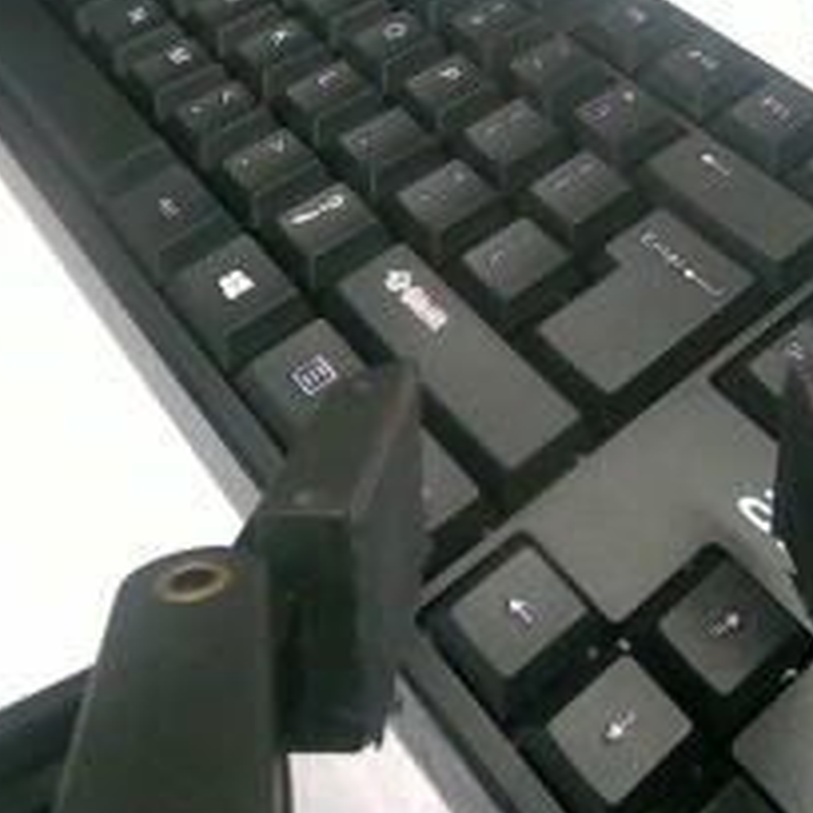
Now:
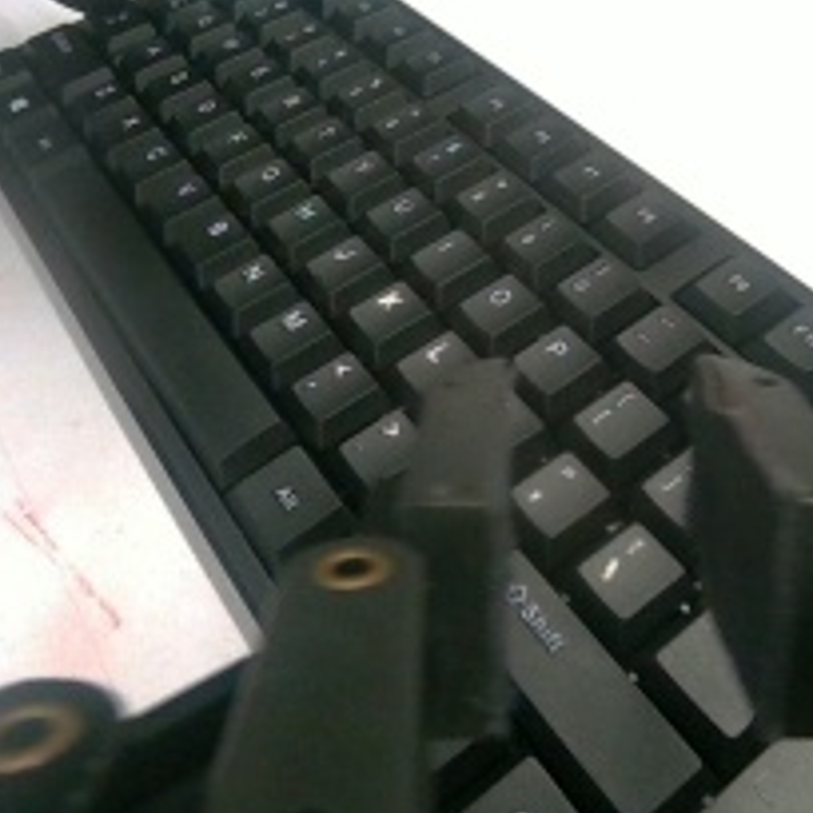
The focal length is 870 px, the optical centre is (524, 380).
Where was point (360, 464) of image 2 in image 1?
[244, 175]
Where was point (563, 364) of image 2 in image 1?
[455, 86]
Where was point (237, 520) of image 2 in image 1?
[115, 233]
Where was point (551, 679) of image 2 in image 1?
[433, 351]
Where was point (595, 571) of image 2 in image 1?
[480, 259]
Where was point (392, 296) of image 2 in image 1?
[281, 32]
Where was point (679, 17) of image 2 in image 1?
out of view
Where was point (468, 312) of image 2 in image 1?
[359, 44]
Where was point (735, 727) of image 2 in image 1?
[613, 383]
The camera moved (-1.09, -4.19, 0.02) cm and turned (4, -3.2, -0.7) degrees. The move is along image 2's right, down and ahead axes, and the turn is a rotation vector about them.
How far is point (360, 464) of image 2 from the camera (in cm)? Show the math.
Same point in image 1: (244, 175)
Lens distortion: small
Without the rotation = (244, 175) rotated by (-4, 3.2, 0.7) degrees = (302, 238)
Disparity in y = 238 − 464 = -226 px
Pixels from centre = 238 − 380 = -142 px
Depth = (focal length × move down − pixels from centre × move ahead) ÷ disparity = (870 × (-4.19) − (-142) × 0.02) ÷ (-226) = (-3645.3 − (-2.84)) ÷ (-226) = -3642.46 ÷ (-226) = 16.1 cm
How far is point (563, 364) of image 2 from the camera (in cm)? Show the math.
Same point in image 1: (455, 86)
Lens distortion: small
Without the rotation = (455, 86) rotated by (-4, 3.2, 0.7) degrees = (508, 152)
Disparity in y = 152 − 364 = -212 px
Pixels from centre = 152 − 380 = -228 px
Depth = (focal length × move down − pixels from centre × move ahead) ÷ disparity = (870 × (-4.19) − (-228) × 0.02) ÷ (-212) = (-3645.3 − (-4.56)) ÷ (-212) = -3640.74 ÷ (-212) = 17.2 cm
